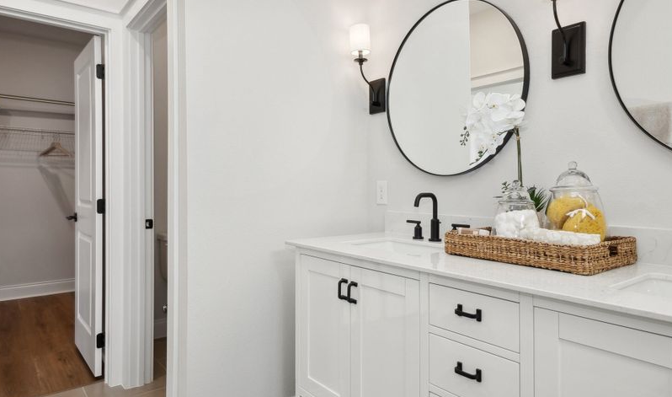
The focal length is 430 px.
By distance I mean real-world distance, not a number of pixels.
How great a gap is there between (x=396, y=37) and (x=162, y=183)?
2.17 metres

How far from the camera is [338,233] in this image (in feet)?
7.33

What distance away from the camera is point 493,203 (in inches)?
67.6

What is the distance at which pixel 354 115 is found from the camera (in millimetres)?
2308

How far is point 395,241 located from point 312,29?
43.5 inches

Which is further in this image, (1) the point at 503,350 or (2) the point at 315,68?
(2) the point at 315,68

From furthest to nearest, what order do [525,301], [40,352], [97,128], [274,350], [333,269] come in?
1. [40,352]
2. [97,128]
3. [274,350]
4. [333,269]
5. [525,301]

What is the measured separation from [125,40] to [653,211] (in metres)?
2.66

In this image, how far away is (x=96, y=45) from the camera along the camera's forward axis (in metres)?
2.58

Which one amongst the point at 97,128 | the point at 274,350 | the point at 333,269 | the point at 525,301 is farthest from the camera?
the point at 97,128

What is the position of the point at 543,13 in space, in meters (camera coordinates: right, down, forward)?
(0.76, -0.67, 1.56)

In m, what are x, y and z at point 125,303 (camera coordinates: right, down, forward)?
(-1.20, 0.60, 2.51)

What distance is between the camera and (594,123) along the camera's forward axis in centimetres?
142

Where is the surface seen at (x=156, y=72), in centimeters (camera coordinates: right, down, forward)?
(-138, -96, 344)

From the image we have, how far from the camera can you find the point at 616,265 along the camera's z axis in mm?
1196

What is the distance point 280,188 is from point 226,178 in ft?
0.88

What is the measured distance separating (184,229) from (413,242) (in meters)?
0.96

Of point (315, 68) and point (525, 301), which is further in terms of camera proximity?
point (315, 68)

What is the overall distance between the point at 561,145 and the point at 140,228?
2196 millimetres

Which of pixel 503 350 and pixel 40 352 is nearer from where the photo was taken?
pixel 503 350

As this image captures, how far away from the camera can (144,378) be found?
2.57 m

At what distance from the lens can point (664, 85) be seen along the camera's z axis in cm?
125

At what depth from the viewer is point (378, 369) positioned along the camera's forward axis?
1.43 meters
